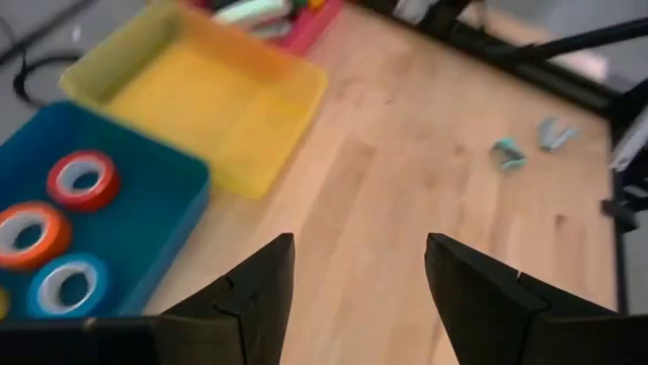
Question: What advance is still needed to bring the fingertips level with the blue roll near (46, 307) (centimetres)?
Answer: Still 13.9 cm.

Question: In your own frame, how far and which ways do you need to move to touch the yellow bin near (187, 80) (centimetres)?
Answer: Looks like 20.7 cm left, 3.9 cm up and 38.6 cm forward.

Question: For alignment with the blue roll near (46, 307), would you move the gripper left or right?
Answer: Should be left.

